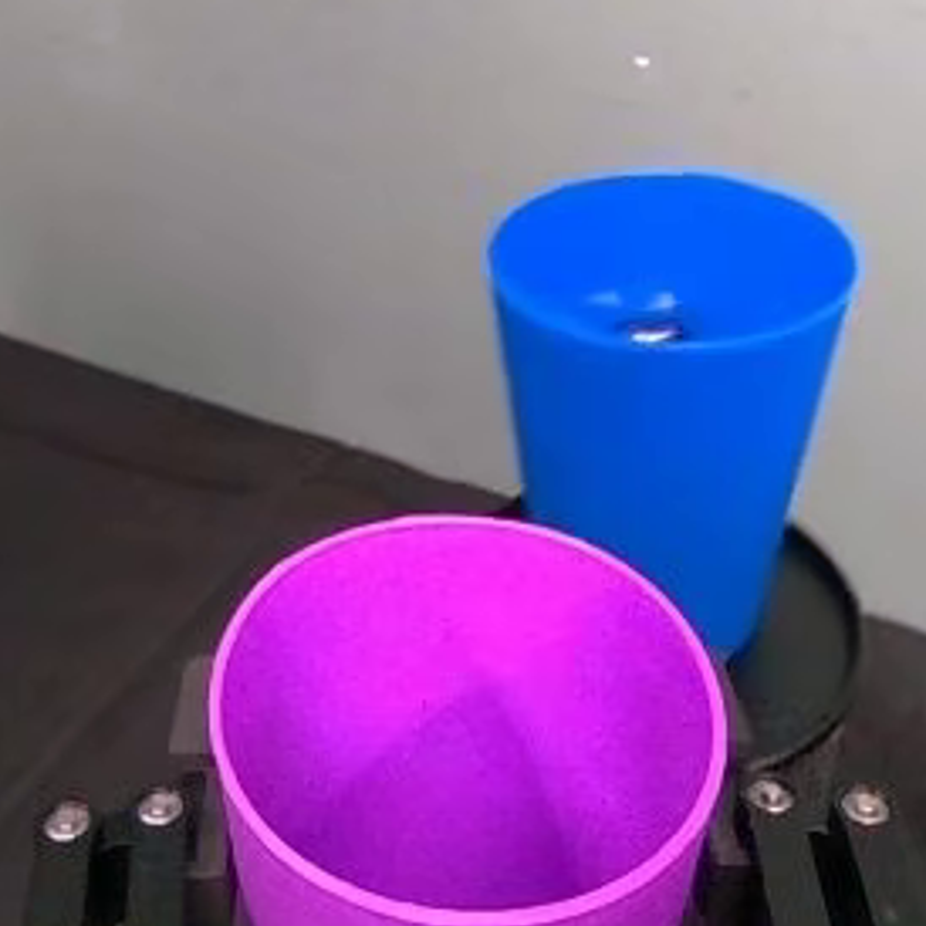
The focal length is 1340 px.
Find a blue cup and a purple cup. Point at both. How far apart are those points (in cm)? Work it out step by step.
Blue cup: pixel (670, 302), depth ≈ 26.1 cm
Purple cup: pixel (468, 721), depth ≈ 16.0 cm
Gap in the image plane ≈ 6.8 cm
Depth gap = 26.1 - 16.0 = 10.1 cm
Straight-line distance = √(gap in the image plane² + depth gap²) = √(6.8² + 10.1²) = 12.2 cm
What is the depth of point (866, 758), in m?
0.35
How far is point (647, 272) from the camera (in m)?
0.26
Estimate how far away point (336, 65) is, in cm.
76.4
